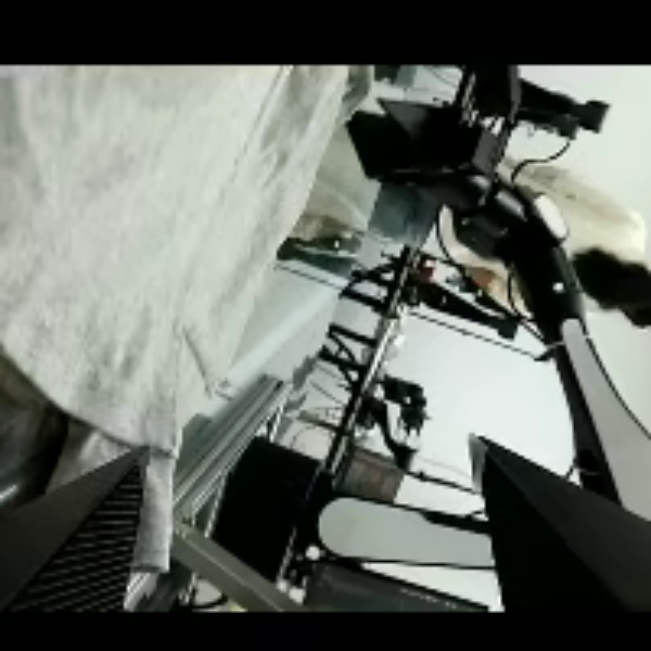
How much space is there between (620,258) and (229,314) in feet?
6.323

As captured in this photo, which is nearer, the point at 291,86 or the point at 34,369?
the point at 34,369

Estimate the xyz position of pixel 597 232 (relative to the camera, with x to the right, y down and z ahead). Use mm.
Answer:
(758, -259, 2204)

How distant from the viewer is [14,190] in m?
0.231

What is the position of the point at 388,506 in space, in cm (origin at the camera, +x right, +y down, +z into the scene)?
(5.8, 16.4, 70.5)

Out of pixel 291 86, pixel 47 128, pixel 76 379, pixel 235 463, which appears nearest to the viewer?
pixel 47 128

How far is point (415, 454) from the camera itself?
257.1cm

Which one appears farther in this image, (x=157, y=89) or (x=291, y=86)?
(x=291, y=86)

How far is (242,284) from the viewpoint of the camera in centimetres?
52.2

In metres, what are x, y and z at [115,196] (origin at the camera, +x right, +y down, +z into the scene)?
(-0.081, -0.049, 0.300)

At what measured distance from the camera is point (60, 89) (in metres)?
0.238

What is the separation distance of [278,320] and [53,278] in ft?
1.659

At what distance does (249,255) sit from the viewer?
51.9 centimetres

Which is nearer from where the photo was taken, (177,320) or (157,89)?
(157,89)

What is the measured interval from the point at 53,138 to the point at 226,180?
0.607 ft

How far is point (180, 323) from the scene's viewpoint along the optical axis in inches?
16.75

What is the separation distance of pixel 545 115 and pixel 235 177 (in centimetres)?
204.9

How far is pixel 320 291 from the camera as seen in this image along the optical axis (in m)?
0.966

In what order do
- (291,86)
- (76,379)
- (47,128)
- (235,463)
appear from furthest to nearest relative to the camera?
(235,463) > (291,86) > (76,379) > (47,128)

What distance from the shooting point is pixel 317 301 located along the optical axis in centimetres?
96.0

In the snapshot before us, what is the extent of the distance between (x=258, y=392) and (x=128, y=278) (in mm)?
486

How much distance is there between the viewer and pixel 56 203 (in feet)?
0.843

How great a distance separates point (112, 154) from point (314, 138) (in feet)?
0.967
